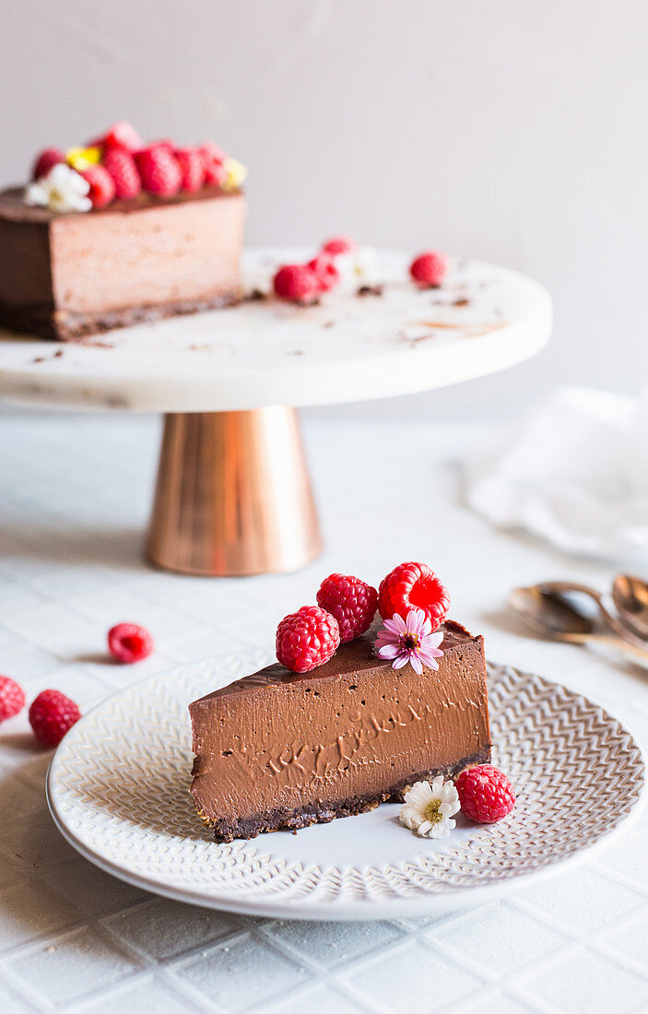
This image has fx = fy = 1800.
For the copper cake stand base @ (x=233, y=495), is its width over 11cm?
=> no
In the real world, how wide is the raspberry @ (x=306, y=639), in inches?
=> roughly 0.7in
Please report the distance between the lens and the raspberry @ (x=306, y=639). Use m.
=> roughly 0.558m
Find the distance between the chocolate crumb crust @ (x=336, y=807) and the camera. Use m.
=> roughly 0.576m
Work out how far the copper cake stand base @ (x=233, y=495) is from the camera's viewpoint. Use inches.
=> roughly 32.1in
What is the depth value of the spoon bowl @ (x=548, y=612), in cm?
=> roughly 75.0cm
